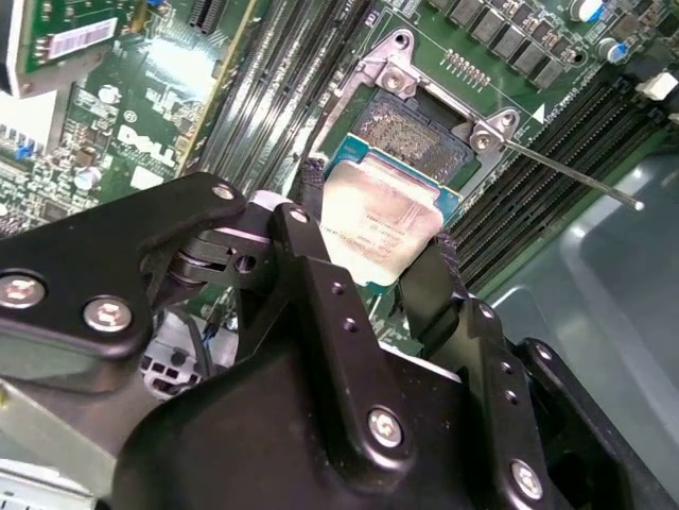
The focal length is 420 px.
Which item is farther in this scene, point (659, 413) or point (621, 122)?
point (621, 122)

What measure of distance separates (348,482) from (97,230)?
0.059 metres

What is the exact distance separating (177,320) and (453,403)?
0.235 metres

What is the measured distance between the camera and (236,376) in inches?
2.62

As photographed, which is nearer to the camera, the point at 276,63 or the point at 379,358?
the point at 379,358

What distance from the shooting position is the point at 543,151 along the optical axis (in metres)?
0.181

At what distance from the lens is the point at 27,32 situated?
101 millimetres

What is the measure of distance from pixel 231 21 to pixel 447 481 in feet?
0.545

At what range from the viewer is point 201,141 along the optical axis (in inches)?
6.70

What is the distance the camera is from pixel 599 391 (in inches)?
6.17

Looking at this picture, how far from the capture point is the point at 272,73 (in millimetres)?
168

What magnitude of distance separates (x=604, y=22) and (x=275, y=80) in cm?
12.6

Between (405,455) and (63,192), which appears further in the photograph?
(63,192)

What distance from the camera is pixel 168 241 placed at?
0.084 meters

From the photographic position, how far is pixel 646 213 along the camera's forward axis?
17.8 centimetres

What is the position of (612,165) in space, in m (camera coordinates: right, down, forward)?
(0.121, -0.038, 0.183)

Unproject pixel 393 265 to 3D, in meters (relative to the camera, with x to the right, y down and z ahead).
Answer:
(0.020, 0.004, 0.155)

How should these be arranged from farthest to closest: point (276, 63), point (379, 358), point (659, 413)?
point (276, 63) > point (659, 413) > point (379, 358)

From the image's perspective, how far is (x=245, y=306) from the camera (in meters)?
0.106

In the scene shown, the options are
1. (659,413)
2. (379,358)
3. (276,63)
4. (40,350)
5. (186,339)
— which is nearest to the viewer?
(40,350)

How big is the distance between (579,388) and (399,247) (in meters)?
0.070

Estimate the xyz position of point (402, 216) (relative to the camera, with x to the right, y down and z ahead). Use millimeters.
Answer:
(22, -12, 142)

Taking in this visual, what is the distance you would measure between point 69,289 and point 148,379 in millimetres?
249
